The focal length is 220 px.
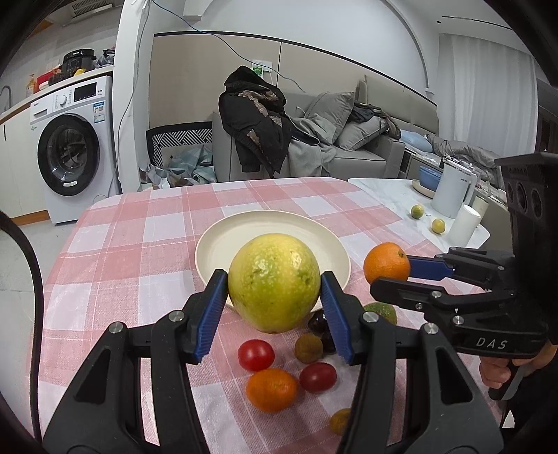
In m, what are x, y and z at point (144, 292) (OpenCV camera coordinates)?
(-0.152, 0.087, 0.209)

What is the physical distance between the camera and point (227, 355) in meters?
0.166

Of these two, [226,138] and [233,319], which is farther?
[226,138]

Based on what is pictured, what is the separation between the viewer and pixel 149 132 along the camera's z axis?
4.101 ft

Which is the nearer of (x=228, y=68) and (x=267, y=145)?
(x=267, y=145)

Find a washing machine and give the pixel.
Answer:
(68, 157)

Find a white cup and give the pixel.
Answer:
(466, 225)

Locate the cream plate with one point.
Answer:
(241, 238)

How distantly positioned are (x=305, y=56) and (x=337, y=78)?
393 millimetres

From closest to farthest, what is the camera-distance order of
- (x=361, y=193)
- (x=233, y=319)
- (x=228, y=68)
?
1. (x=233, y=319)
2. (x=361, y=193)
3. (x=228, y=68)

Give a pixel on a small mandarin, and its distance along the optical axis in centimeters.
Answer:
[272, 389], 12.0 centimeters

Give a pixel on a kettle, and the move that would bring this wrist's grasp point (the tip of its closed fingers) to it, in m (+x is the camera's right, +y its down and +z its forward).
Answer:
(453, 192), offset (0.741, -0.143, 0.509)

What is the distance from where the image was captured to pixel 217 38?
1.127 metres

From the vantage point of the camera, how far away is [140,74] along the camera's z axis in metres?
0.842

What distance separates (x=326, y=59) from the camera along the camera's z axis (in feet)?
4.901

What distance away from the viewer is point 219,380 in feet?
0.469

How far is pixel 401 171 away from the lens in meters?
1.474

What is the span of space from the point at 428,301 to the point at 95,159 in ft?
4.196

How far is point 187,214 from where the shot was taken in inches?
14.19

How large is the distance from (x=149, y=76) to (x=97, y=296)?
1.595 m

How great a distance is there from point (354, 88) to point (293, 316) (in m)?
2.266

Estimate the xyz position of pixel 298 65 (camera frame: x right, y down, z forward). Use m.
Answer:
(0.209, -1.293, 1.455)

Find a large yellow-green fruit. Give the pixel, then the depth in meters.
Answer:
[274, 283], 0.096 meters
